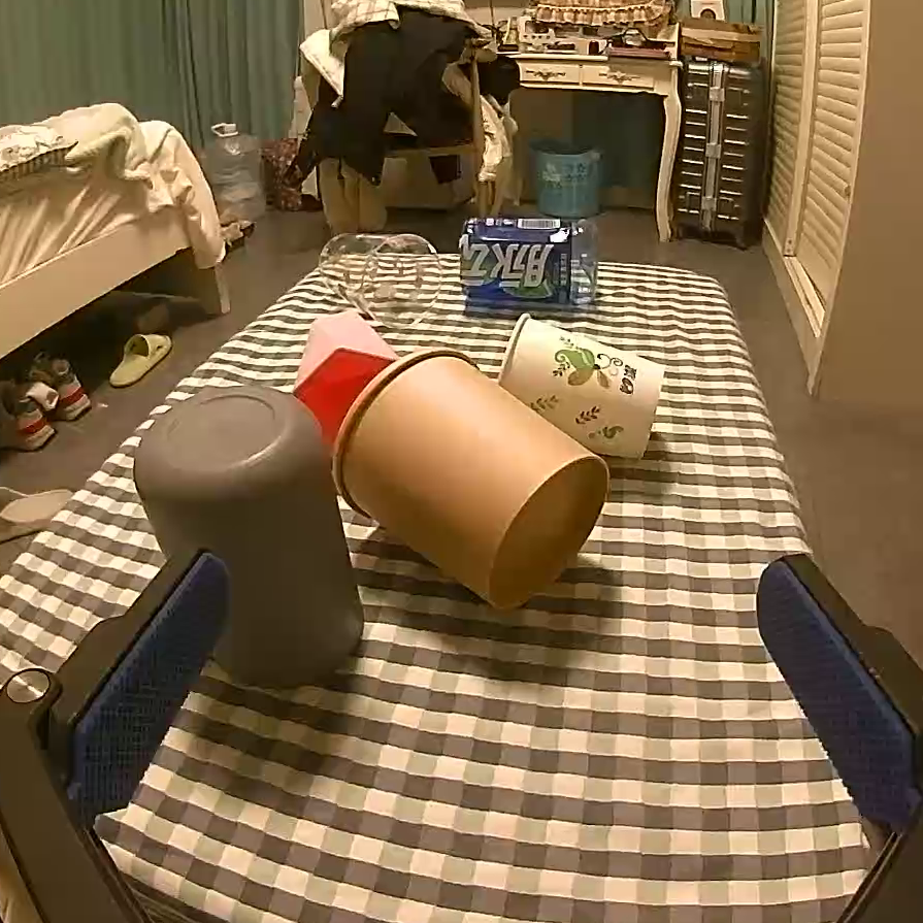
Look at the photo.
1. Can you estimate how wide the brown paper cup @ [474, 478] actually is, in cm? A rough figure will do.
7 cm
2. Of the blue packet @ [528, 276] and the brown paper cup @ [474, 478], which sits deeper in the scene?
The blue packet
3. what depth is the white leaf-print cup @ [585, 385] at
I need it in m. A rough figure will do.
0.31 m
